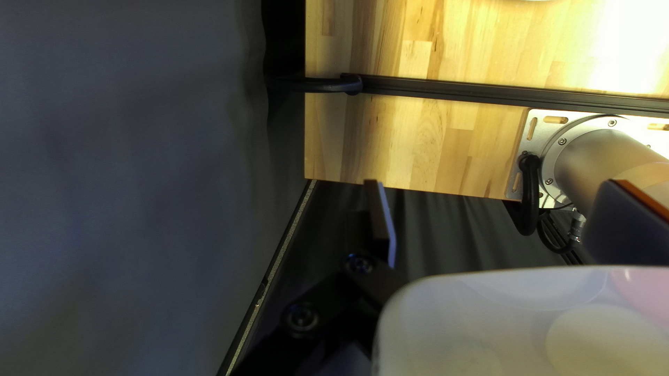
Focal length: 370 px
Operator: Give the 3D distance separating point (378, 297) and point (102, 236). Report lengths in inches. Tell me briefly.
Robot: 11.9 inches or so.
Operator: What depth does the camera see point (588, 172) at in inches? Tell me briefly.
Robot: Close to 15.7 inches.
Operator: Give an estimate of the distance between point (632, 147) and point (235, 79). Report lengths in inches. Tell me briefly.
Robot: roughly 18.4 inches
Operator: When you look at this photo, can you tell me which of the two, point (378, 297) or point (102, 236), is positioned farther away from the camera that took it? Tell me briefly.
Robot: It would be point (102, 236).
